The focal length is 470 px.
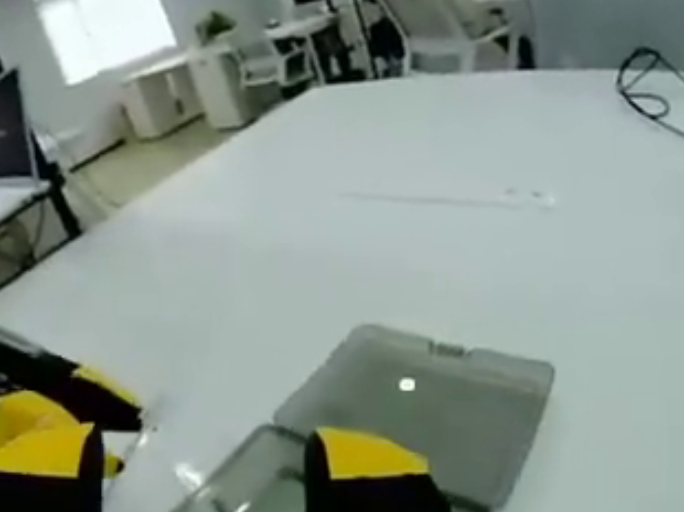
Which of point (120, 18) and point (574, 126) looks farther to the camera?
point (120, 18)

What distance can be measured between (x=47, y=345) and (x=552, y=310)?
1.793 ft

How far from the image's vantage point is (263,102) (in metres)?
3.865

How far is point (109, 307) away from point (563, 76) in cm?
97.1

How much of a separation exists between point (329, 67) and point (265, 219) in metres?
3.493

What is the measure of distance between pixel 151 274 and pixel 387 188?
33.8 centimetres

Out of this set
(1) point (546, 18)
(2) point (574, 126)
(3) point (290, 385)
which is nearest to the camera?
(3) point (290, 385)

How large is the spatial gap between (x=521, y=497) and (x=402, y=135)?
2.125ft

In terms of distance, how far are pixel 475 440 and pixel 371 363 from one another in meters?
0.103

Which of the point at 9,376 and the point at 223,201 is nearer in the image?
the point at 9,376

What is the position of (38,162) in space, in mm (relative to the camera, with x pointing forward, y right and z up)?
(818, -630, 198)

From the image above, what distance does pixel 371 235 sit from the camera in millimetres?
543

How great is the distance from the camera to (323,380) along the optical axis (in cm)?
32.9

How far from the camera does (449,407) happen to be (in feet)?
0.969

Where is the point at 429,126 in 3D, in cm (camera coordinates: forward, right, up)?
(80.0, 16.2, 22.1)

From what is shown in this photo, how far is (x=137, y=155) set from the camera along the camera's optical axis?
13.829 feet

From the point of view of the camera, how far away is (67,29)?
392.3cm

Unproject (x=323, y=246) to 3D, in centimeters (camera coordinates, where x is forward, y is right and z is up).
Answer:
(54.4, -2.2, 1.1)

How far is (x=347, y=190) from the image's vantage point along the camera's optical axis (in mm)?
657

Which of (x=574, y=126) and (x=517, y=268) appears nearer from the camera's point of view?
(x=517, y=268)

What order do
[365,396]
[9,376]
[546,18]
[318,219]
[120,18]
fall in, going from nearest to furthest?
[9,376] < [365,396] < [318,219] < [546,18] < [120,18]

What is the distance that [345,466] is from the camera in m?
0.093

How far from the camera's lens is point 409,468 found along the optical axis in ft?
0.307
